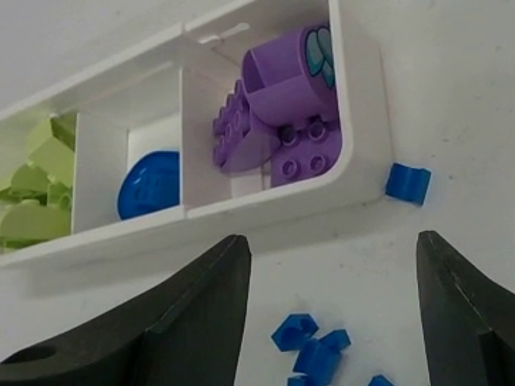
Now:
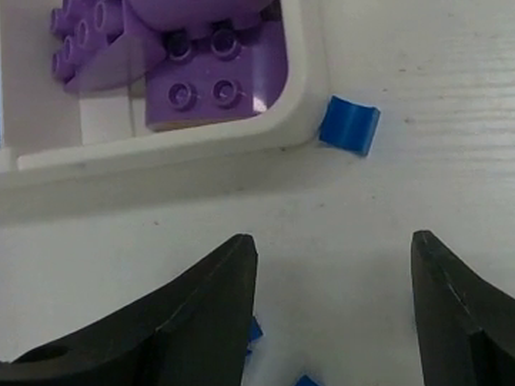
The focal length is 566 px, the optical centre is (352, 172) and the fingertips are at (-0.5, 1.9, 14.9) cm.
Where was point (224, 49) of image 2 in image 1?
[317, 135]
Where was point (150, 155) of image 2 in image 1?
[267, 206]
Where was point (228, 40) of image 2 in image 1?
[319, 129]
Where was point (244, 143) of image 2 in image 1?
[326, 196]
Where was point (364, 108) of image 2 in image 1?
[416, 170]
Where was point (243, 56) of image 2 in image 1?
[330, 139]
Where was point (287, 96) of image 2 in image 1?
[341, 159]
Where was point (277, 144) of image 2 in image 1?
[358, 200]
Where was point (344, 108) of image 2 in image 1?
[402, 170]
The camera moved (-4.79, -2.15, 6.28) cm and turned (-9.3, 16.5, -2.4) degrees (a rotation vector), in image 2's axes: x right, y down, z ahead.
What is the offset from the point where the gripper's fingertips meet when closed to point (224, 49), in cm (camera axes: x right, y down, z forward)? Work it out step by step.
In image 1: (317, 135)
Lens distortion: small
With the camera's turn undone = (317, 135) rotated by (9.3, -16.5, 2.4) degrees = (146, 30)
Disparity in x = 146 - 224 = -78 px
Pixels from centre = 146 - 352 = -206 px
Depth = (focal length * move right - pixels from centre * move ahead) / disparity = (566 * (-4.79) - (-206) * 6.28) / (-78) = (-2711.14 - (-1293.68)) / (-78) = -1417.46 / (-78) = 18.2 cm
Right of the camera = (x - centre x) * depth / focal length = (224 - 352) * 18.2 / 566 = -4.1 cm
Down from the camera = (y - centre y) * depth / focal length = (49 - 172) * 18.2 / 566 = -4.0 cm
Offset = (right, down, depth) - fingertips = (-4.1, -4.0, 18.2) - (-0.5, 1.9, 14.9) = (-3.6, -5.9, 3.3) cm
If I closed now, would that point be between the fingertips? no
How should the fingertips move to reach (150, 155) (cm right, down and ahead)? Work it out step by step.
In image 1: (267, 206)
Lens distortion: small
With the camera's turn undone = (267, 206) rotated by (9.3, -16.5, 2.4) degrees = (87, 105)
Disparity in x = 87 - 150 = -63 px
Pixels from centre = 87 - 352 = -265 px
Depth = (focal length * move right - pixels from centre * move ahead) / disparity = (566 * (-4.79) - (-265) * 6.28) / (-63) = (-2711.14 - (-1664.2)) / (-63) = -1046.94 / (-63) = 16.6 cm
Right of the camera = (x - centre x) * depth / focal length = (150 - 352) * 16.6 / 566 = -5.9 cm
Down from the camera = (y - centre y) * depth / focal length = (155 - 172) * 16.6 / 566 = -0.5 cm
Offset = (right, down, depth) - fingertips = (-5.9, -0.5, 16.6) - (-0.5, 1.9, 14.9) = (-5.4, -2.4, 1.7) cm
If I closed now, would that point be between the fingertips? no
